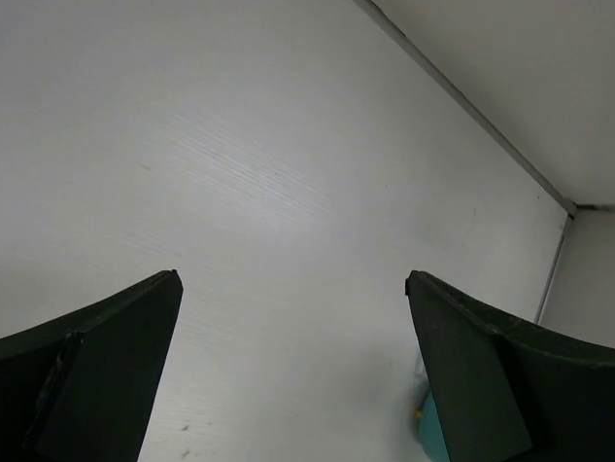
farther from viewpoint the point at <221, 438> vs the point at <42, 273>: The point at <221, 438>
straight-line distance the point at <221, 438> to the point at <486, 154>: 52.6 cm
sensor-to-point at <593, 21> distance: 36.9 cm
